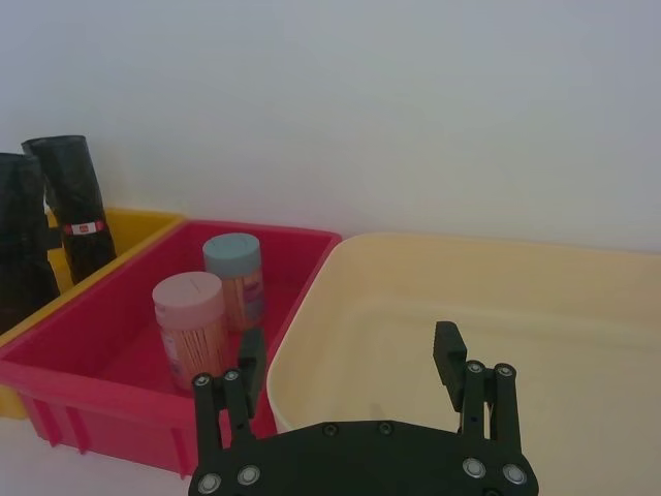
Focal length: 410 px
depth reading for the surface at (x=319, y=469) = 10.0 cm.
range to the surface at (x=409, y=130) = 36.0 cm.
depth order the surface at (x=271, y=463) vs the surface at (x=452, y=264) - farther = The surface at (x=452, y=264).
real distance the surface at (x=409, y=130) to the surface at (x=410, y=213) = 7.9 cm.
viewer distance to the surface at (x=117, y=62) = 40.5 cm.
the surface at (x=410, y=213) depth (from camera) = 39.4 cm.
viewer distance to the surface at (x=357, y=116) = 36.7 cm.
spatial distance the surface at (x=452, y=264) to the surface at (x=117, y=62) = 38.8 cm.
